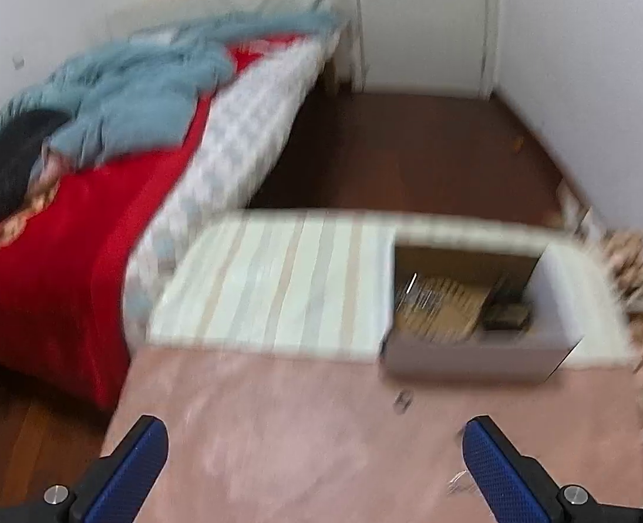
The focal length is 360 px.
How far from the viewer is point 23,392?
0.787 m

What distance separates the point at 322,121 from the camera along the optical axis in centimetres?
183.8

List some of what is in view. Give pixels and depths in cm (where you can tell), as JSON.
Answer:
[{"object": "pink mat", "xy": [340, 473], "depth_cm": 26.3}, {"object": "striped cloth", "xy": [276, 285], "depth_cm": 41.9}, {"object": "dark watch", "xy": [508, 317], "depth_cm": 33.7}, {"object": "bead bracelet", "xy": [434, 305]}, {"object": "silver chain", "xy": [458, 482]}, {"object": "shallow cardboard box", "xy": [478, 352], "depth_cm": 27.9}]

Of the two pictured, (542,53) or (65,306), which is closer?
(65,306)

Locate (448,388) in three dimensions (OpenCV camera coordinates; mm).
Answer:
(122, 117, 310)

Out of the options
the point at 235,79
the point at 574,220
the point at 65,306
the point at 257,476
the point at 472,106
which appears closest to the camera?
the point at 257,476

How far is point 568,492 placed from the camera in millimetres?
57

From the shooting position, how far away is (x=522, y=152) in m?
1.528

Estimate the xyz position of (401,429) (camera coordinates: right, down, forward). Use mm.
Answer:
(72, 146, 287)

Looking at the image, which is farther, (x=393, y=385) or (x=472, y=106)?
(x=472, y=106)

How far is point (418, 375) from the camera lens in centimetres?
32.0

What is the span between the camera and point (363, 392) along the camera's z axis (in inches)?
12.45

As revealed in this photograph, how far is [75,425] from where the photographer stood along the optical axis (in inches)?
28.28

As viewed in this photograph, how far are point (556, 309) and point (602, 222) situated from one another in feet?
3.563

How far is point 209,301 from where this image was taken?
1.343 feet

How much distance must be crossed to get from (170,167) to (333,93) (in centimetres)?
186.3

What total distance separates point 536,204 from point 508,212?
16.6cm

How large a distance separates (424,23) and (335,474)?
2.379m
